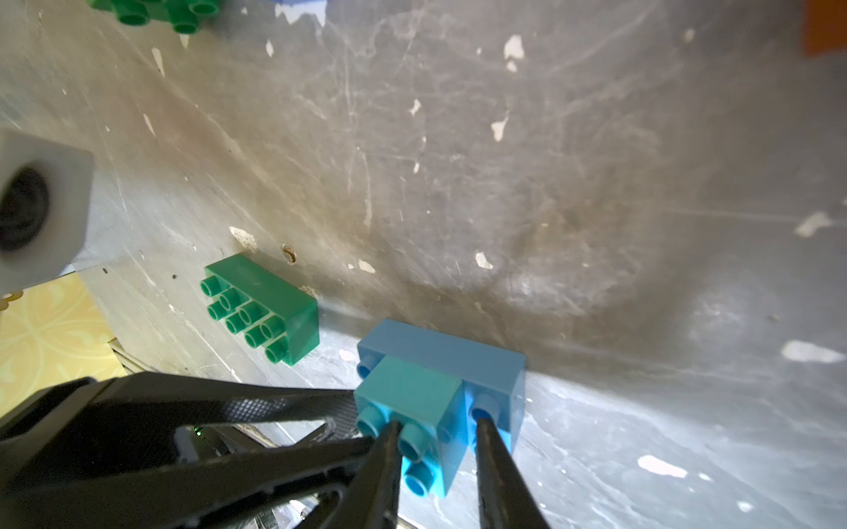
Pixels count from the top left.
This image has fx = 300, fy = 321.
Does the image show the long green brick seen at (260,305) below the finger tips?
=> No.
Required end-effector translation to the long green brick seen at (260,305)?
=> 3in left, 0in up and 2in forward.
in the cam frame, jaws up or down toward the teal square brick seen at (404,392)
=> Up from the camera's view.
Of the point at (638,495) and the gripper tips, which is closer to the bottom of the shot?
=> The point at (638,495) is closer to the bottom edge than the gripper tips.
